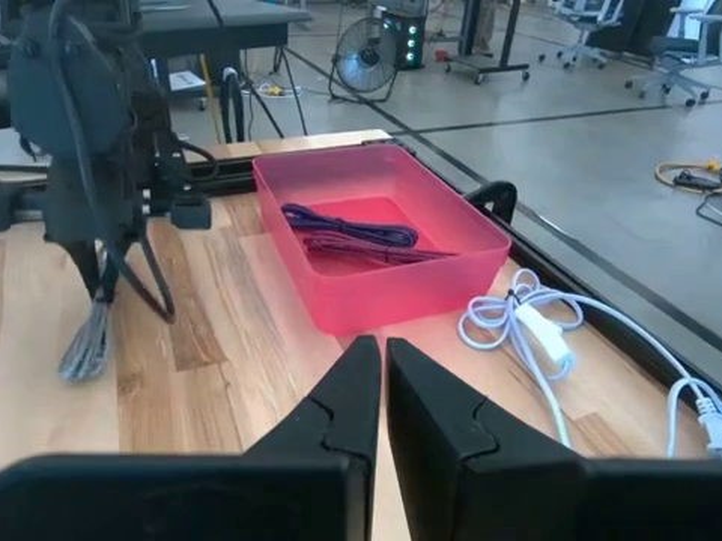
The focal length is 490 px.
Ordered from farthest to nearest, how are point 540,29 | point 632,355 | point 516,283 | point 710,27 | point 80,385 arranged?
point 540,29, point 710,27, point 516,283, point 632,355, point 80,385

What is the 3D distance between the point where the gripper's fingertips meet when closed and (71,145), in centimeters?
26.9

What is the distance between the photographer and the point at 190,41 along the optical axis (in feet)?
2.94

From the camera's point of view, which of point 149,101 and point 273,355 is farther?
point 149,101

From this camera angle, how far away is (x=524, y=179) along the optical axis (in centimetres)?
302.1

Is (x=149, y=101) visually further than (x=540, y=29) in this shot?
No

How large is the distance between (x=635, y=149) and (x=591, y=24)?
2.59 meters

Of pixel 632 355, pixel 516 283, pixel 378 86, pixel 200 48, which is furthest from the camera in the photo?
pixel 378 86

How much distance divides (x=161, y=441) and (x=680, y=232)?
9.541 ft

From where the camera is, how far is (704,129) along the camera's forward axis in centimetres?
397.4

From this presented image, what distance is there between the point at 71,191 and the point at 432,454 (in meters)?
0.32

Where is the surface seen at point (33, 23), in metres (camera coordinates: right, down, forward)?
(-0.181, -0.137, 0.261)

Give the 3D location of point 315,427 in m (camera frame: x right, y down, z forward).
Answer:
(-0.006, 0.021, 0.065)

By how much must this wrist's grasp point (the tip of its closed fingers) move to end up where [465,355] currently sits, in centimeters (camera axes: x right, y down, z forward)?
(8.0, 5.1, 29.9)

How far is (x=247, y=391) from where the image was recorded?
359 mm

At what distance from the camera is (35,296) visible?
0.43 meters

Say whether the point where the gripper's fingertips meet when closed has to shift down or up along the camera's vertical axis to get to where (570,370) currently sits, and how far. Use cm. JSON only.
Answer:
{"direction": "down", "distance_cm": 5.6}

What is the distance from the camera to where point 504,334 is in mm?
422

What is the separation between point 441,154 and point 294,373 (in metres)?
3.08

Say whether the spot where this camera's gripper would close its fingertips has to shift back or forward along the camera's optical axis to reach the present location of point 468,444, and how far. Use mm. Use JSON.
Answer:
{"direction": "back", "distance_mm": 47}

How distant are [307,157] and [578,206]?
2527mm

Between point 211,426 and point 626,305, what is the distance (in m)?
2.10

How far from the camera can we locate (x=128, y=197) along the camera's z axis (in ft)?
1.09

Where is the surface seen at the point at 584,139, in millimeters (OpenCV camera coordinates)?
(1632, -964, 3680)

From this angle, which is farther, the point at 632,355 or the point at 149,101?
the point at 149,101

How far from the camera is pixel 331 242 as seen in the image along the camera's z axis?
1.656ft

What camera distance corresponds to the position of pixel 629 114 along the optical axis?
166.37 inches
